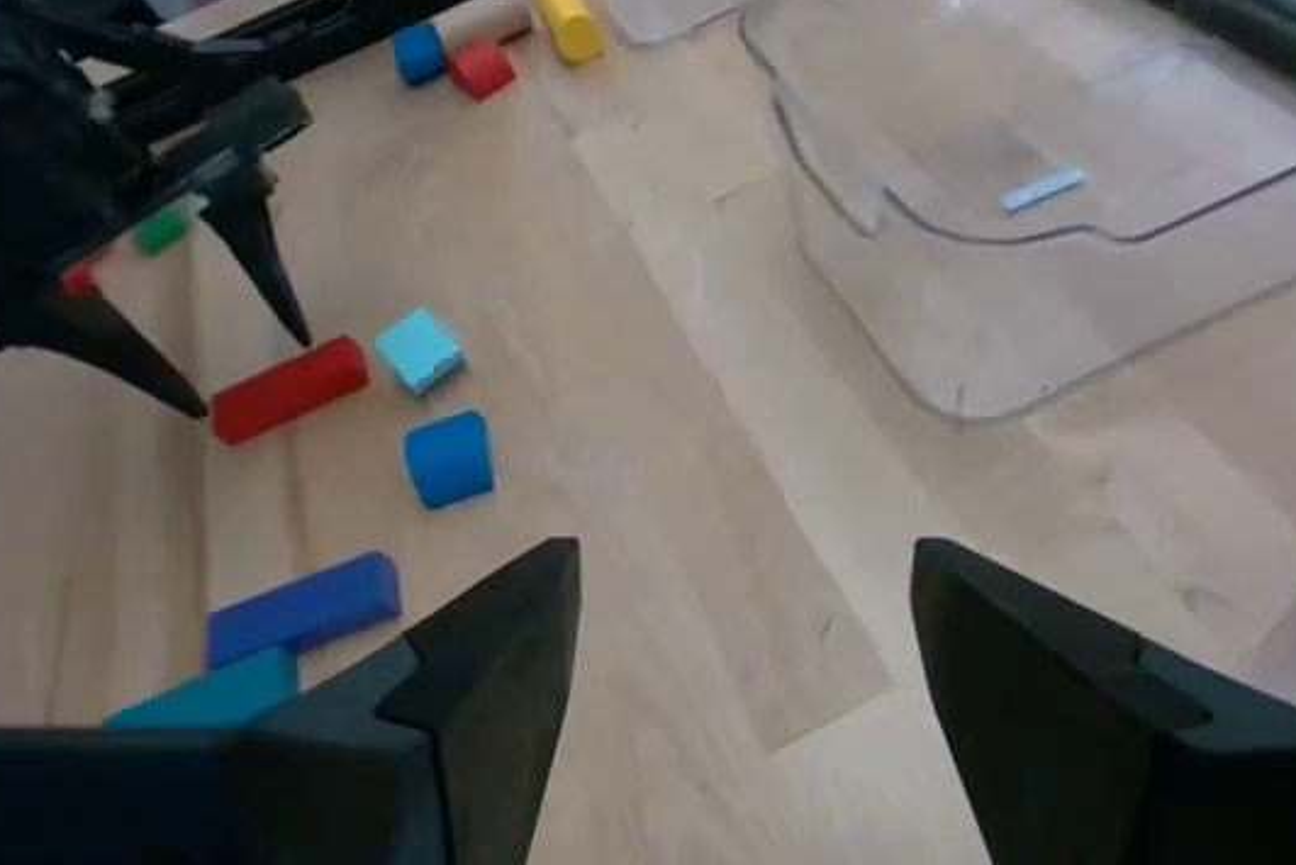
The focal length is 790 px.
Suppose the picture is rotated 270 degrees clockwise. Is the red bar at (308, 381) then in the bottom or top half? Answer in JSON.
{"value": "bottom"}

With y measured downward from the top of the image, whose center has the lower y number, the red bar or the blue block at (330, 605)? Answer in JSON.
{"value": "the red bar"}

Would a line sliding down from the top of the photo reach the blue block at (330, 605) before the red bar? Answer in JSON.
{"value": "no"}

